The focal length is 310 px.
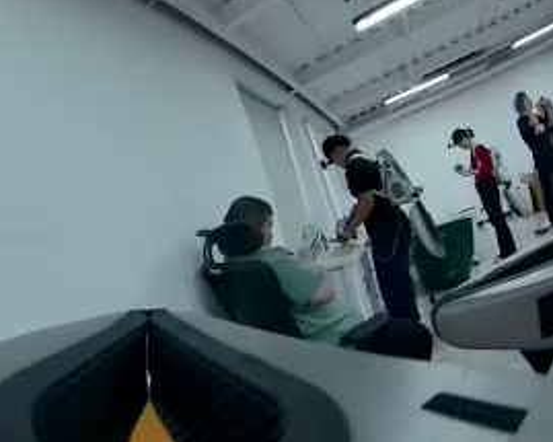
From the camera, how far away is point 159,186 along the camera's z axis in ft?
4.510

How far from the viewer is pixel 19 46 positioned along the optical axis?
0.780 meters

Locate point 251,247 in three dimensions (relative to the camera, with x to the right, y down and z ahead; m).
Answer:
(-0.092, 0.104, 1.243)

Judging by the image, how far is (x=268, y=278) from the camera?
3.859ft

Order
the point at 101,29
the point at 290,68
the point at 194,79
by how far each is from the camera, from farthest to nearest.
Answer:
the point at 290,68, the point at 194,79, the point at 101,29

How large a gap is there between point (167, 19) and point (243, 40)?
0.883 metres

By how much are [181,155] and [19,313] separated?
1.145 metres

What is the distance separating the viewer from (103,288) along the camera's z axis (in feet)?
3.221

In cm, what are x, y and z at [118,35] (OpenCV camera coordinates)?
(-80.3, -101.9, 134.2)

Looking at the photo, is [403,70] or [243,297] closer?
[243,297]

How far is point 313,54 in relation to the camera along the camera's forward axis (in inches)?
147.33

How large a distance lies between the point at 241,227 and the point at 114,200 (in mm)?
516

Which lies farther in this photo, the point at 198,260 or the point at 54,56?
the point at 198,260

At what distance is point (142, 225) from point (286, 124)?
311.7 cm

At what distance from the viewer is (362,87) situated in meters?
5.290

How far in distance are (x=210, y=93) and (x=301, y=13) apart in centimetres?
152.7

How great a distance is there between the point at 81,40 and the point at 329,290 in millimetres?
1545

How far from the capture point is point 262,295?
3.999ft

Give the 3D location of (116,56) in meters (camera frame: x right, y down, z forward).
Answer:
(-0.774, -0.848, 1.290)

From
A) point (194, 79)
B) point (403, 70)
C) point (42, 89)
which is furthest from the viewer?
point (403, 70)

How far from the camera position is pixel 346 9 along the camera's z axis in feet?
9.802

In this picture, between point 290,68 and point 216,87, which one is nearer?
point 216,87

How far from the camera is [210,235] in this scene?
1.273 m
